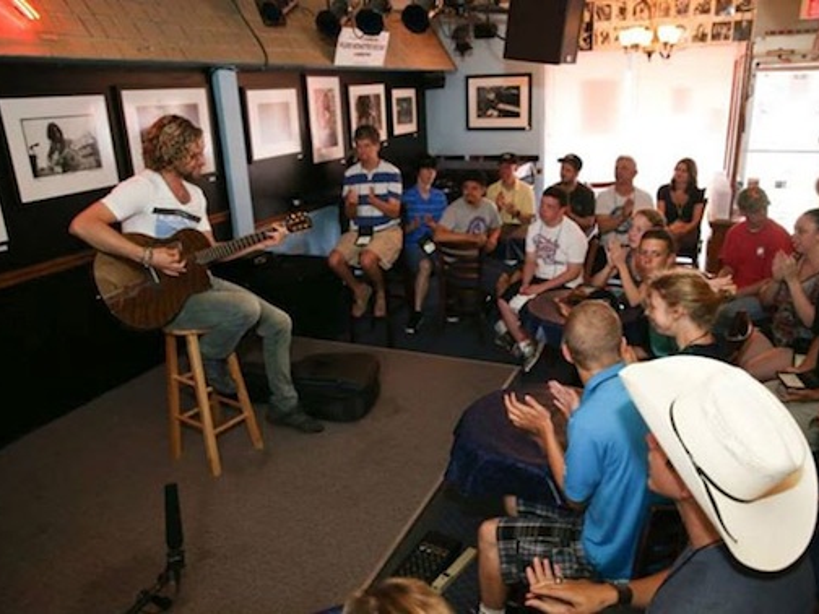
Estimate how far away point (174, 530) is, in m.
2.219
